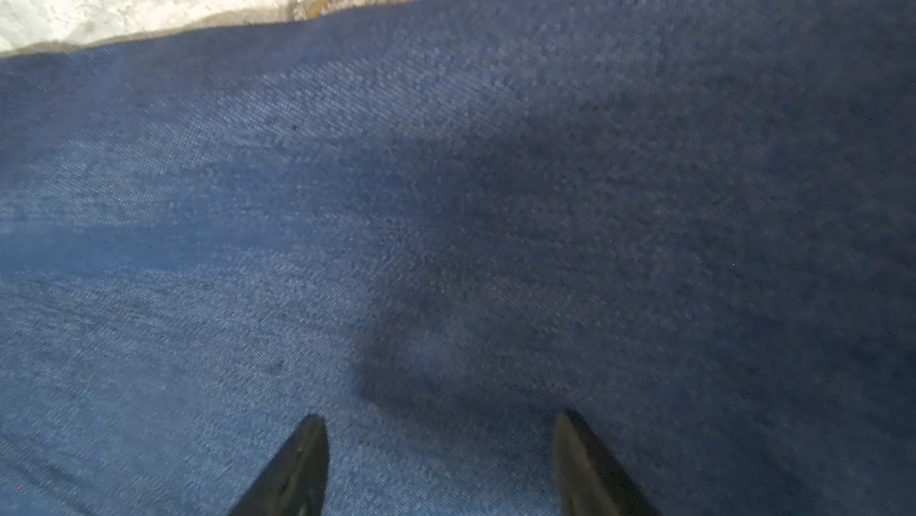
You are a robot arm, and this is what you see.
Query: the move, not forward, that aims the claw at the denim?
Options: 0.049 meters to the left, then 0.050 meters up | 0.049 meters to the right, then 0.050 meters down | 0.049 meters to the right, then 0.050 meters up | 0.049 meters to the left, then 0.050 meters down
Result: 0.049 meters to the right, then 0.050 meters up
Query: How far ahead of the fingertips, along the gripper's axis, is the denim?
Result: 0.016 meters.
